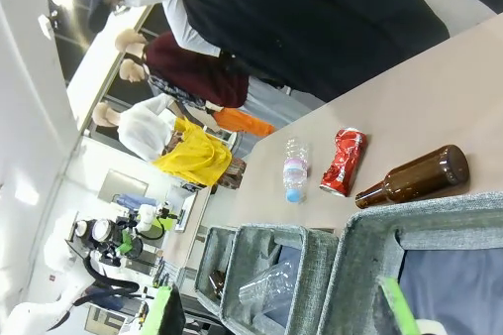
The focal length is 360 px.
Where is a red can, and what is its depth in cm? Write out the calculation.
Pixel: (337, 181)
Opposite edges: (333, 193), (354, 128)
Apparent size = √((354 - 333)² + (193 - 128)²) = 68 px
True size ≈ 12.7 cm
Distance from the camera = focal length · true size / apparent size = 360 · 12.7 / 68 = 67.2 cm
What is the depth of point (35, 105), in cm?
321.3
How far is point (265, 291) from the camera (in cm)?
66.3
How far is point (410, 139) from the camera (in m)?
0.539
